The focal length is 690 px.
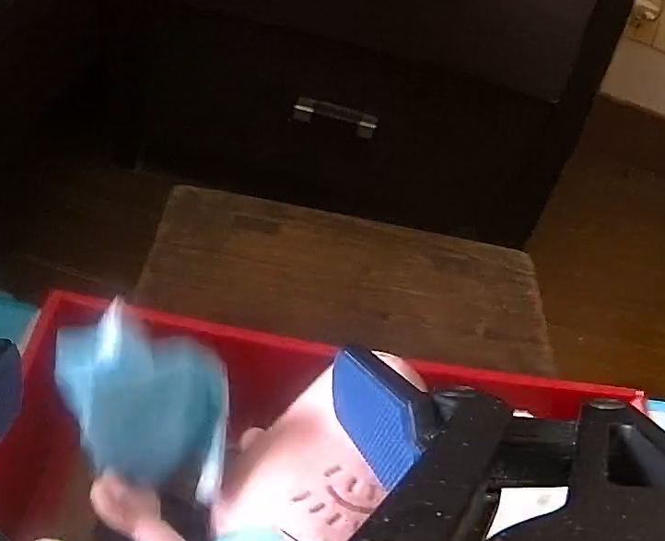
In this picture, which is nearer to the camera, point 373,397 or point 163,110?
point 373,397

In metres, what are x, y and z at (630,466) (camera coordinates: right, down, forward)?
(0.045, 0.029, 0.092)

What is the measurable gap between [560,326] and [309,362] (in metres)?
0.607

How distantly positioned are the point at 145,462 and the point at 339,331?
0.680 feet

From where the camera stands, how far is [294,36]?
66.8 cm

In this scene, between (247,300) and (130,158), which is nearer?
(247,300)

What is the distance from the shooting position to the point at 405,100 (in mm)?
702

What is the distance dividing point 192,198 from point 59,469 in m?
0.229

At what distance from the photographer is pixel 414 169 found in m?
0.756

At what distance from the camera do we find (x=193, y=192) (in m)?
0.462

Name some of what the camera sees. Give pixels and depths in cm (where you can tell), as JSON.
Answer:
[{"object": "wooden stool", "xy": [341, 268], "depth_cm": 44.4}, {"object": "pink plush toy", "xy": [309, 466], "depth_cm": 23.0}, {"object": "red box", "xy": [281, 360], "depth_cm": 28.5}, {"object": "blue face mask", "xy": [143, 411]}]

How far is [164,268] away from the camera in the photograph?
0.410 metres

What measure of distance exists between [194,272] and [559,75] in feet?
1.432

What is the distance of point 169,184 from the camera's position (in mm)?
795

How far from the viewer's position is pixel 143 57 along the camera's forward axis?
704mm

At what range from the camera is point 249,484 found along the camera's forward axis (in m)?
0.229

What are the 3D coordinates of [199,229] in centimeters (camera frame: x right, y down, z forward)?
(-8.6, -2.6, 44.0)

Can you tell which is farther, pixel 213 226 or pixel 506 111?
pixel 506 111
